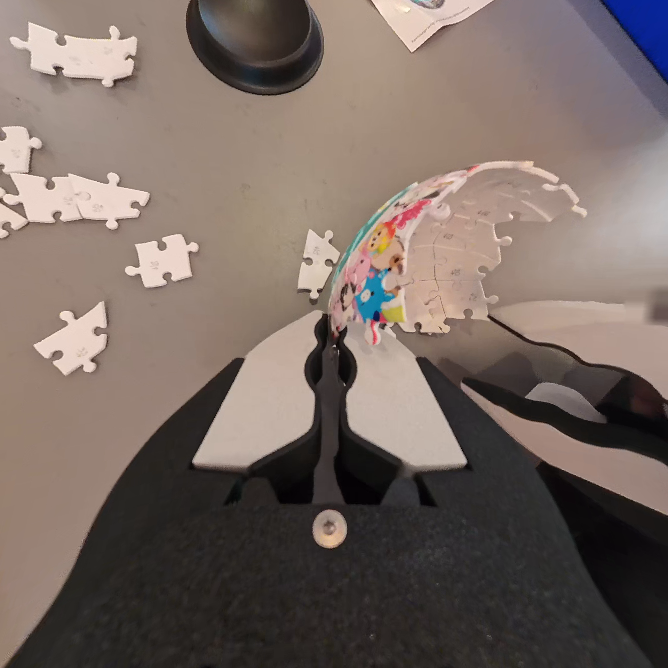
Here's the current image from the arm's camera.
<question>Camera distance of the surface at (546, 63), in meters? Use a full sentence.</question>
<answer>The camera sees the surface at (546, 63) at a depth of 0.238 m.</answer>
<question>More than 0.2 m between the camera and the surface at (448, 178)? Write 1 for yes and 0 for no.</question>
<answer>0</answer>
<question>How far from the camera would you say the surface at (396, 122) is, in meters? Use a full sentence.</question>
<answer>From the look of it, the surface at (396, 122) is 0.207 m from the camera.</answer>
<question>Along the viewing direction, how far away is the surface at (276, 336), in meters? Tell me briefly.</question>
<answer>The surface at (276, 336) is at a depth of 0.106 m.</answer>
<question>quick check: the surface at (636, 641) or the surface at (618, 93) closer to cam? Use a full sentence.</question>
<answer>Depth-wise, of the surface at (636, 641) and the surface at (618, 93), the nearer is the surface at (636, 641).</answer>
<question>Let me know the depth of the surface at (285, 257). Answer in meters. Use a full sentence.</question>
<answer>The surface at (285, 257) lies at roughly 0.184 m from the camera.</answer>
<question>Any idea how far the surface at (448, 178) is from the surface at (396, 122), in meters? Use a full sentence.</question>
<answer>The distance of the surface at (448, 178) from the surface at (396, 122) is about 0.152 m.</answer>
<question>Estimate the real-world distance between the surface at (276, 336) and the surface at (285, 257). Answer in meters. Use a full sentence.</question>
<answer>Measured in 3D, the distance from the surface at (276, 336) to the surface at (285, 257) is 0.093 m.</answer>
